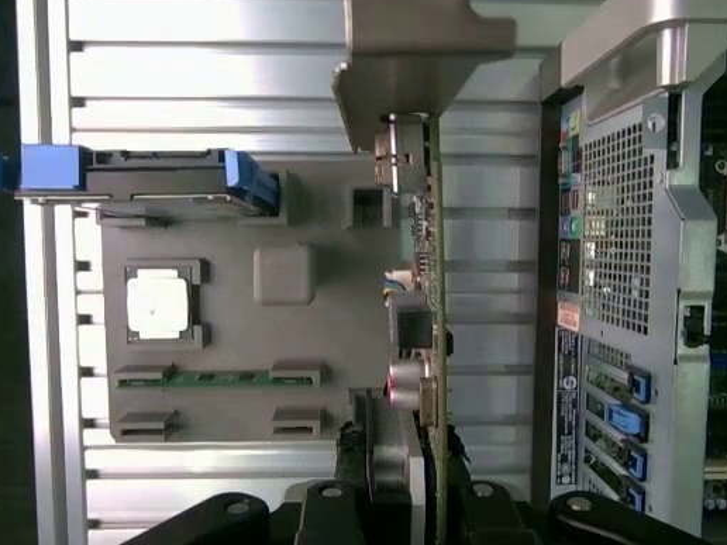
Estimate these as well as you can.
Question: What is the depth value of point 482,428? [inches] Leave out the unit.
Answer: 16.8

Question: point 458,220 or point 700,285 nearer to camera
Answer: point 700,285

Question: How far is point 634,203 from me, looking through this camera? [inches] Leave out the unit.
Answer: 11.5

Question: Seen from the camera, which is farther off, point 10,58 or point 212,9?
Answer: point 10,58

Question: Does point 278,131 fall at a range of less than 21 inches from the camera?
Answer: yes

